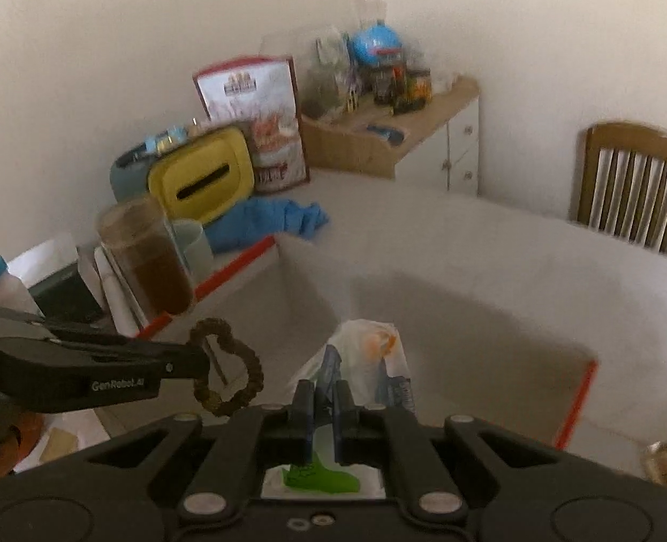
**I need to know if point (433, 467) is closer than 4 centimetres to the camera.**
No

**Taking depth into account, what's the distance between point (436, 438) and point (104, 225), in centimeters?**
It comes to 30.4 centimetres.

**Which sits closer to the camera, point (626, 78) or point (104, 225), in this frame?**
The nearer one is point (104, 225).

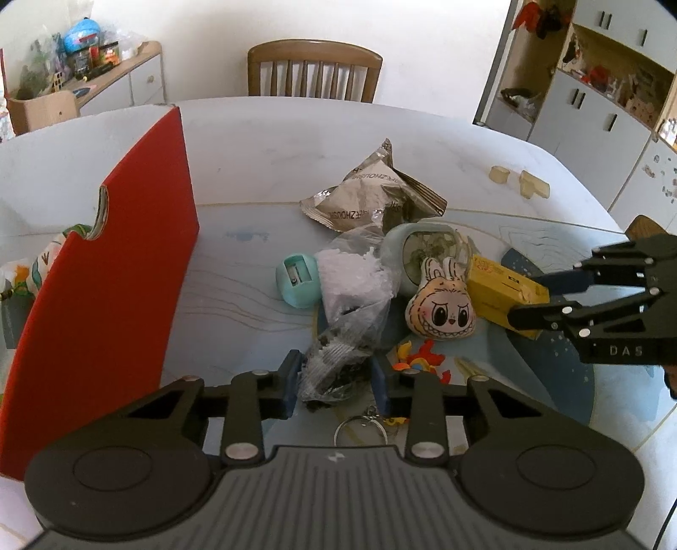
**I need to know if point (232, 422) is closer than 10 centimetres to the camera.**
Yes

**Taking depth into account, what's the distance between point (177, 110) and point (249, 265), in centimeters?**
It comes to 12.3 centimetres.

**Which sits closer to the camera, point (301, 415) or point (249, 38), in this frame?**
The nearer one is point (301, 415).

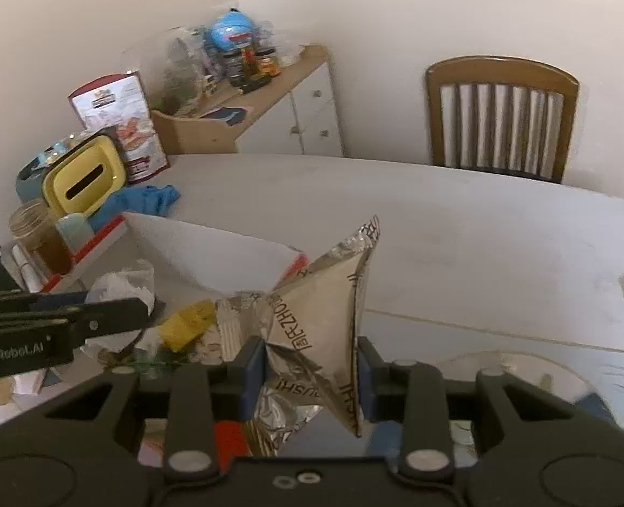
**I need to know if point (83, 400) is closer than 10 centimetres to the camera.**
Yes

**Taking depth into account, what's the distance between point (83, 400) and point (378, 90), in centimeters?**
It comes to 130.8 centimetres.

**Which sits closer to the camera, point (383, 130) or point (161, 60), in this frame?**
The nearer one is point (161, 60).

